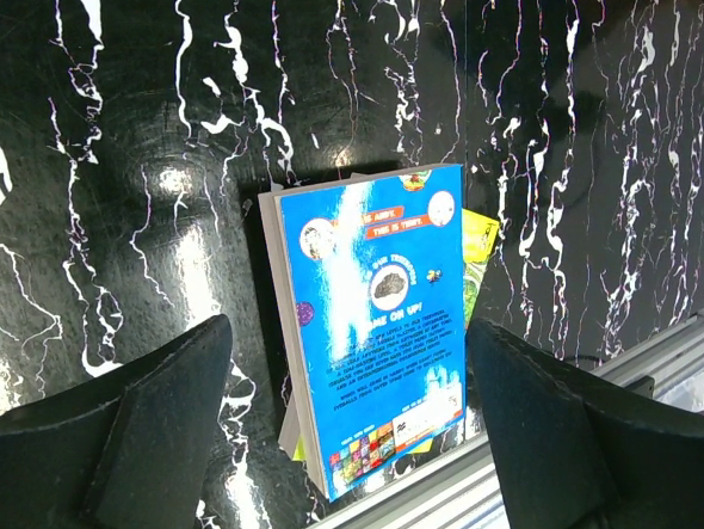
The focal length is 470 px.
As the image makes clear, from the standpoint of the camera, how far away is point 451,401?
0.348m

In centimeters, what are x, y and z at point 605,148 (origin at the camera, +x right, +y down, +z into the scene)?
(25.4, -11.6, 45.9)

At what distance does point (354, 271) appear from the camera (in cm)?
27.7

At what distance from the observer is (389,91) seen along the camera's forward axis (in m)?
0.316

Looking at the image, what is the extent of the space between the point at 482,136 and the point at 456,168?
3.35 inches

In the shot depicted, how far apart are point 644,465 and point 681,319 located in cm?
72.4

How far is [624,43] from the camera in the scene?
1.441ft

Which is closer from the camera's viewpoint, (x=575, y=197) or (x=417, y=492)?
(x=417, y=492)

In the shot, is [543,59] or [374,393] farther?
[543,59]

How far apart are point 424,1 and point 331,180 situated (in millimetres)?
139

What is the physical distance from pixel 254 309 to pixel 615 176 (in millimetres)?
400

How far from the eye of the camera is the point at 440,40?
0.329 metres

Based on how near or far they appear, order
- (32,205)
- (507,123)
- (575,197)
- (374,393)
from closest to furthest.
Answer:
(32,205) < (374,393) < (507,123) < (575,197)

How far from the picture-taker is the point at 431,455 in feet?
1.378

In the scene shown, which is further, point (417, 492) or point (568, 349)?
point (568, 349)

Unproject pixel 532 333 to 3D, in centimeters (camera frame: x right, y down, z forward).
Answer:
(18.2, 6.9, 46.2)

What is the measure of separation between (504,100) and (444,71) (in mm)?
67

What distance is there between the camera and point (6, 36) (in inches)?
8.22

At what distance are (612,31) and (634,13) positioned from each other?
0.037m

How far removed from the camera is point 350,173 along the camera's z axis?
0.315 metres

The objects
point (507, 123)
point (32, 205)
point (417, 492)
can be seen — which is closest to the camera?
point (32, 205)

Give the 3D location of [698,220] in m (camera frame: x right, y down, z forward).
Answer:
(0.458, -0.058, 0.600)

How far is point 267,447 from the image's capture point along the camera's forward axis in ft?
1.073
